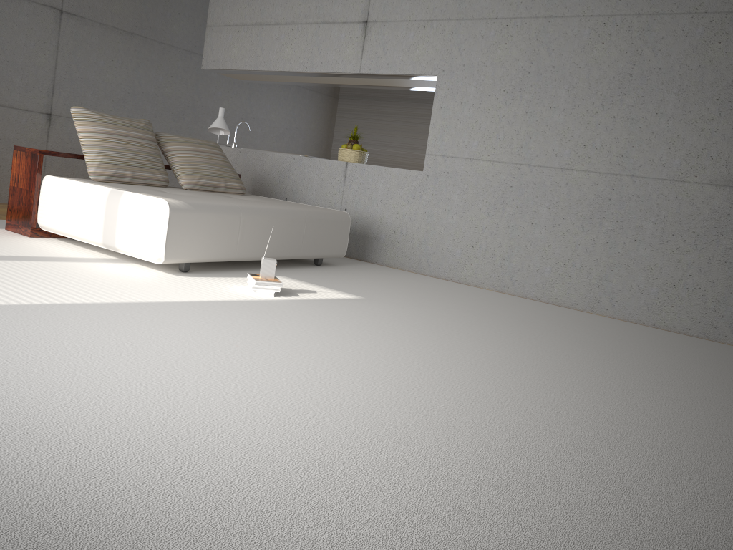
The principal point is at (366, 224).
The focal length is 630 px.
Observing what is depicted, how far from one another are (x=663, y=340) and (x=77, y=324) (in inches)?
153

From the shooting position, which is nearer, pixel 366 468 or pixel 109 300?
pixel 366 468

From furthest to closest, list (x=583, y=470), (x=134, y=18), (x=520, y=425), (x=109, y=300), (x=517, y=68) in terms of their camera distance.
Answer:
(x=134, y=18) → (x=517, y=68) → (x=109, y=300) → (x=520, y=425) → (x=583, y=470)

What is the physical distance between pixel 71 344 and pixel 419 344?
5.66 feet

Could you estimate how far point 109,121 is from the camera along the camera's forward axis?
545cm

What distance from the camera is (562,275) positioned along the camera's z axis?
5506 millimetres

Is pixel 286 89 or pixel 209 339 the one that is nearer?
pixel 209 339

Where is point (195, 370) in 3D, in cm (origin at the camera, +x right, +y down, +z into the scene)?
(-67, 58, 250)

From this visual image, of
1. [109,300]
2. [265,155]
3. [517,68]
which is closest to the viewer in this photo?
[109,300]

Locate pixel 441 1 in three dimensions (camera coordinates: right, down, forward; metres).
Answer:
(0.74, -2.20, 6.23)

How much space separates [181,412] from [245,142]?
845 centimetres

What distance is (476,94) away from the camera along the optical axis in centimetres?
600

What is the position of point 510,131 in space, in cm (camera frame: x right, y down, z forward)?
(132, -85, 580)

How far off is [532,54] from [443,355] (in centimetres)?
346

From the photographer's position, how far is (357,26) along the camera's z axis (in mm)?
6786

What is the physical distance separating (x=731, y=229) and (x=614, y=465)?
3.37 meters

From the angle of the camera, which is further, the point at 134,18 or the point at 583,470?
the point at 134,18

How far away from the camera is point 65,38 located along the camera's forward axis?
7.54 m

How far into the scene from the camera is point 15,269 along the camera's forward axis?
3.86 metres

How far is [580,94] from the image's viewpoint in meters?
5.46

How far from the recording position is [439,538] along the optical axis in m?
1.54

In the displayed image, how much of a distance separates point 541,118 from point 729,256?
1.88 meters

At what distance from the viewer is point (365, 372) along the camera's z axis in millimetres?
2787
